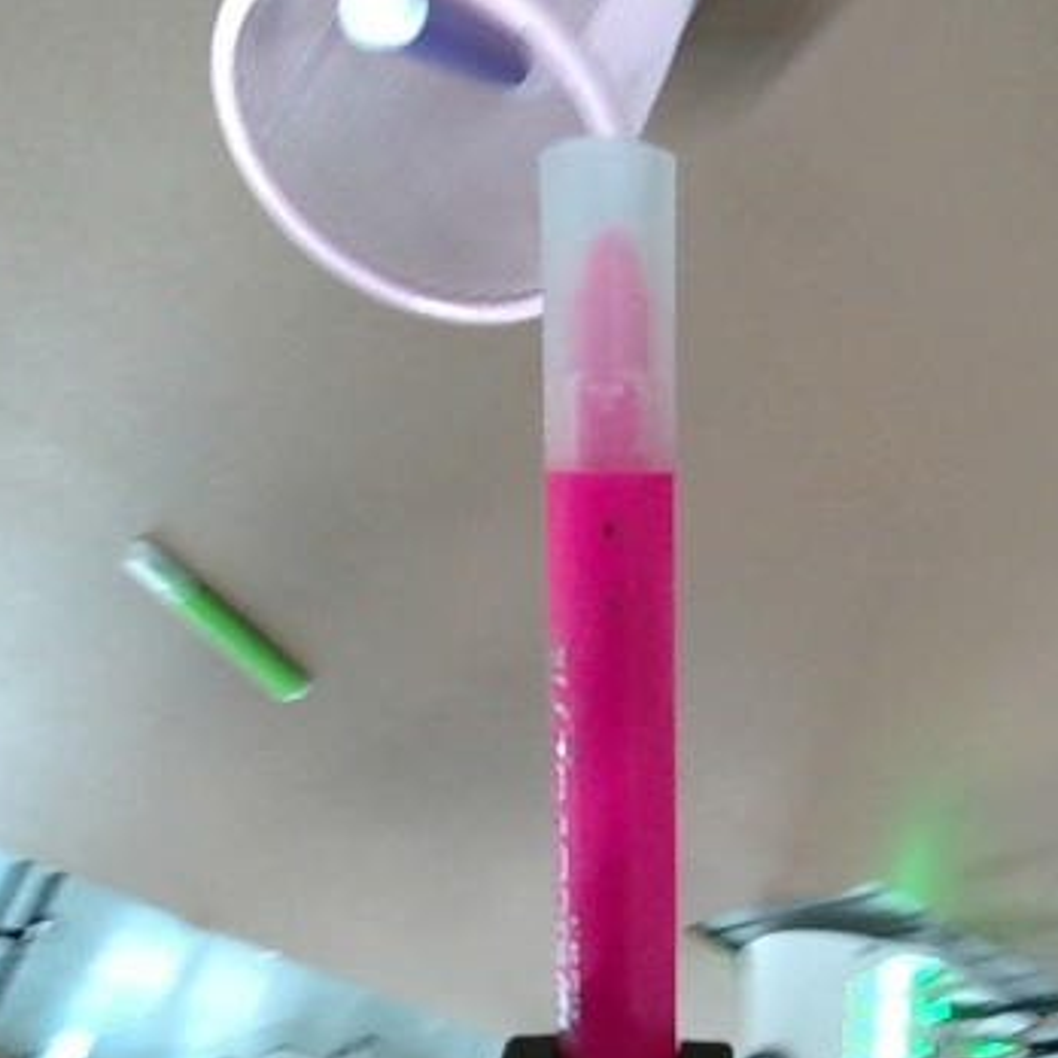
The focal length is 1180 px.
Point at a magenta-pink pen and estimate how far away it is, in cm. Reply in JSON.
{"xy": [606, 190], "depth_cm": 11.9}
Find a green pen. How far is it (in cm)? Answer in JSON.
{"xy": [180, 588], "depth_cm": 60.1}
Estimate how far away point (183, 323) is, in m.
0.446
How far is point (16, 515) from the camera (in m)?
0.594
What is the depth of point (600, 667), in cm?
12.7
